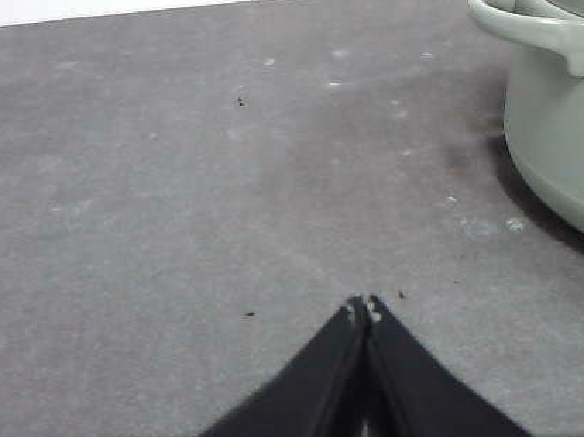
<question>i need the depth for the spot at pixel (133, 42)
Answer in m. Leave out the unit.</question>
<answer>0.657</answer>
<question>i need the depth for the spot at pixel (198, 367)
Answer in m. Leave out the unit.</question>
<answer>0.288</answer>
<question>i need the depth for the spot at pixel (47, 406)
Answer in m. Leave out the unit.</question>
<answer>0.282</answer>
